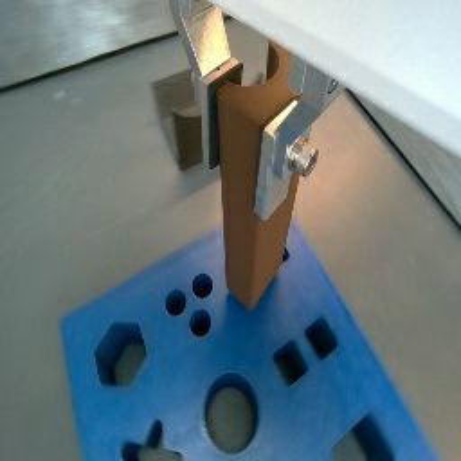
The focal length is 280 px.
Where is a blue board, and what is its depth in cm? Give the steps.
Location: (310, 379)
Endpoints: (63, 343), (366, 343)
Span in the image = 366 − 63 = 303 px
True span ≈ 25.9 cm
Distance from the camera = focal length × true span ÷ span in the image = 280 × 25.9 ÷ 303 = 23.9 cm
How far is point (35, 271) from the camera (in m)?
0.319
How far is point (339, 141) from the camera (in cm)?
41.0
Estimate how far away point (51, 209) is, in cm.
35.4
